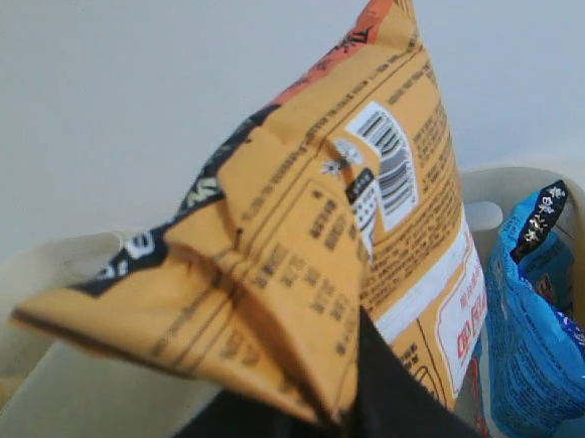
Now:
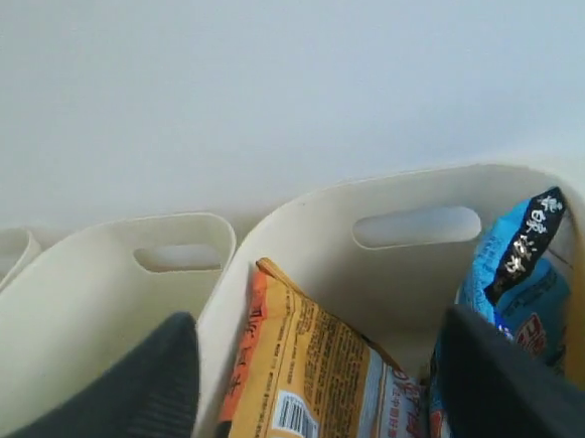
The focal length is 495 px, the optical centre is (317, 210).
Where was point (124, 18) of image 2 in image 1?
[225, 60]
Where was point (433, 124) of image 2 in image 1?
[463, 134]
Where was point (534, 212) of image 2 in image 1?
[544, 199]
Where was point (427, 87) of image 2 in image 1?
[458, 106]
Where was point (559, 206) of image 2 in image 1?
[563, 194]
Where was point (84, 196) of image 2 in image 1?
[169, 202]
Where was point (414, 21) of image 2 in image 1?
[449, 58]
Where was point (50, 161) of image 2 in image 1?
[145, 173]
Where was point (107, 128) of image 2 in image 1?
[198, 144]
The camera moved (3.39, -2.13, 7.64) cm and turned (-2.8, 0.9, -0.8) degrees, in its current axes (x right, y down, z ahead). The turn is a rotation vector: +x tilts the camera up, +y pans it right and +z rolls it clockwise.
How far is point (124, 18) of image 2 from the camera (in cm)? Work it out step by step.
Same point in image 1: (225, 60)
Lens distortion: small
With the camera's turn undone = (225, 60) rotated by (2.8, -0.9, 0.8) degrees = (218, 31)
Disparity in x = 218 - 124 = 94 px
Pixels from centre = 218 - 317 = -99 px
Depth = (focal length * move right - pixels from centre * move ahead) / disparity = (495 * 3.39 - (-99) * 7.64) / 94 = (1678.05 - (-756.36)) / 94 = 2434.41 / 94 = 25.9 cm
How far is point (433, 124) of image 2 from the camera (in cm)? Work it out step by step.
Same point in image 1: (463, 134)
Lens distortion: small
With the camera's turn undone = (463, 134) rotated by (2.8, -0.9, 0.8) degrees = (457, 111)
Disparity in x = 457 - 433 = 24 px
Pixels from centre = 457 - 317 = 140 px
Depth = (focal length * move right - pixels from centre * move ahead) / disparity = (495 * 3.39 - 140 * 7.64) / 24 = (1678.05 - 1069.6) / 24 = 608.45 / 24 = 25.4 cm
